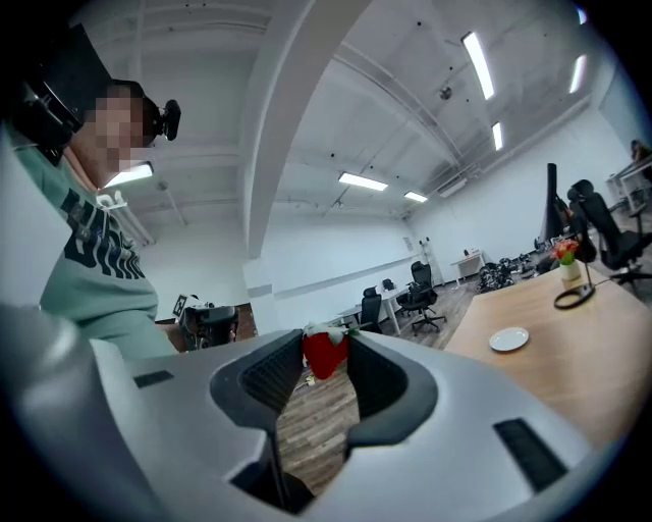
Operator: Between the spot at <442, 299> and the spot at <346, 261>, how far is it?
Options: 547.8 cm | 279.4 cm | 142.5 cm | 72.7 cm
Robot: 279.4 cm
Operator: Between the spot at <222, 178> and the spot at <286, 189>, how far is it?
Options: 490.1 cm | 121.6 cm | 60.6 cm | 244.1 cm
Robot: 121.6 cm
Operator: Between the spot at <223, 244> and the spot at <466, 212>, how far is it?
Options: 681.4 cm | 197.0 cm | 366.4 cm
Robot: 681.4 cm
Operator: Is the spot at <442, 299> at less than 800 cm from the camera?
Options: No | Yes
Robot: Yes
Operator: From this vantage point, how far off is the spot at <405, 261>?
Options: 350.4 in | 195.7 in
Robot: 195.7 in
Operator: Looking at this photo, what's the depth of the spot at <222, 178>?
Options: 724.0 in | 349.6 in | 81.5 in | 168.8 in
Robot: 81.5 in
